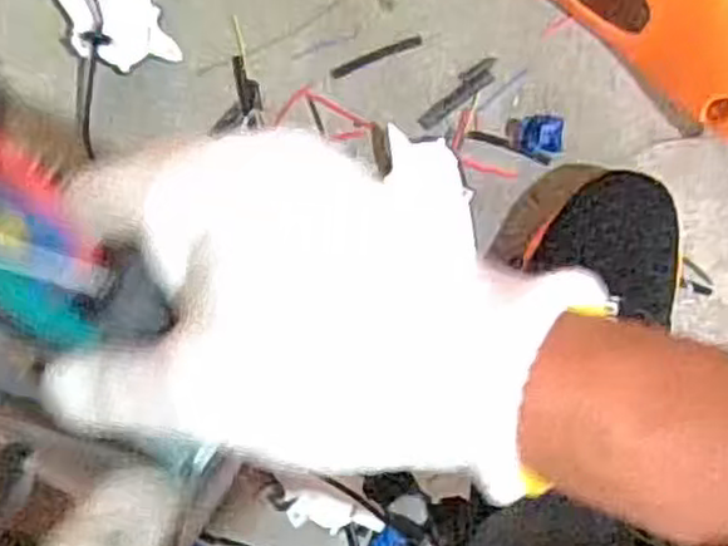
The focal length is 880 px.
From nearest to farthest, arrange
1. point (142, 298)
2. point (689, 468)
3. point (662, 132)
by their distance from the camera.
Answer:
point (689, 468)
point (142, 298)
point (662, 132)

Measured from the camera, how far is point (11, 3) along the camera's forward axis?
610 mm

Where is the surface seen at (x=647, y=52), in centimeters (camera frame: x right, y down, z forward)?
(17.4, -13.4, 56.9)

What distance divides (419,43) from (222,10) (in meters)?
0.135

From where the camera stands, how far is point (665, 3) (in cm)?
54.3

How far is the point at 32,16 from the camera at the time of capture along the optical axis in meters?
0.609

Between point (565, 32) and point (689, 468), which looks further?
point (565, 32)

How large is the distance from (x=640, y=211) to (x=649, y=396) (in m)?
0.402

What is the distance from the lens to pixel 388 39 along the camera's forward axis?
0.615 meters

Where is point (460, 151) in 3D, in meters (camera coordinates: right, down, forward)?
(0.064, -0.080, 0.611)

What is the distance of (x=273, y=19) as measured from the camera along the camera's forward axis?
0.618 meters

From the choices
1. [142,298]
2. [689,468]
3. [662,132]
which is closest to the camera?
[689,468]

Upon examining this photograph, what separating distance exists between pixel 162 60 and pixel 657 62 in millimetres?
320

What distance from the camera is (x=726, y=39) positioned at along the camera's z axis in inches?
21.07

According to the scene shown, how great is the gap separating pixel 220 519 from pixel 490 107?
1.135ft

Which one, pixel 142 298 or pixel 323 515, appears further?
pixel 323 515

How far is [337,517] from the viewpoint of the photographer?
0.605 metres

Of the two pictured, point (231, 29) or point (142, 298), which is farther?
point (231, 29)

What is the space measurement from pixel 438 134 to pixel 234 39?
153 millimetres

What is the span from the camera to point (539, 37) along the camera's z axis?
1.994 ft

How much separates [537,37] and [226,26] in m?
0.208

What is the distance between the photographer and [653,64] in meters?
0.572

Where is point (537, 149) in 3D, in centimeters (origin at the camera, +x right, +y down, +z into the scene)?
(11.5, -8.0, 60.3)
